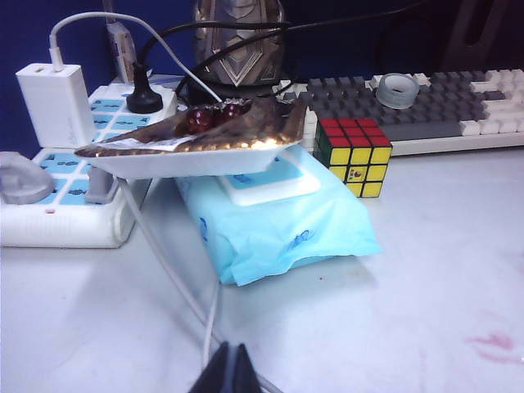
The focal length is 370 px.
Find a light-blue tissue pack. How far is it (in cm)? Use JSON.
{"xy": [255, 241], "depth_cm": 24.5}
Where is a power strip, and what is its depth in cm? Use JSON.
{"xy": [62, 220], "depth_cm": 27.0}
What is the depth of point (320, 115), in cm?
41.9
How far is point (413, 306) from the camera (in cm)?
25.6
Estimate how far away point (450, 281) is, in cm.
27.5
